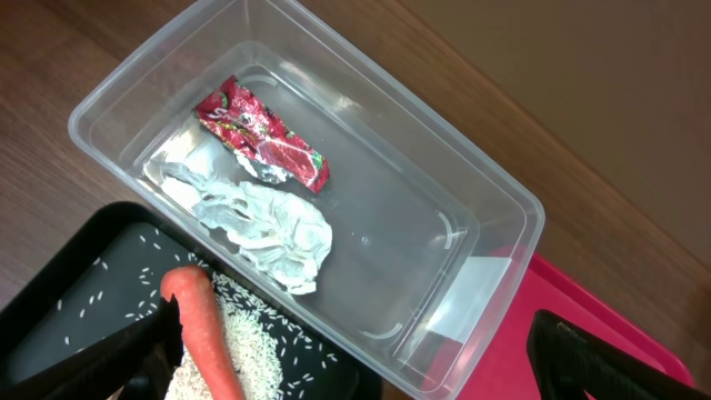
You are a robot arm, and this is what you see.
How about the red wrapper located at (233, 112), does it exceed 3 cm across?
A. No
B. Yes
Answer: B.
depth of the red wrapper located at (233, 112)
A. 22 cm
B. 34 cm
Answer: B.
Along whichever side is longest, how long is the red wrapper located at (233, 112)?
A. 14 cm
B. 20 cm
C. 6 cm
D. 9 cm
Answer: A.
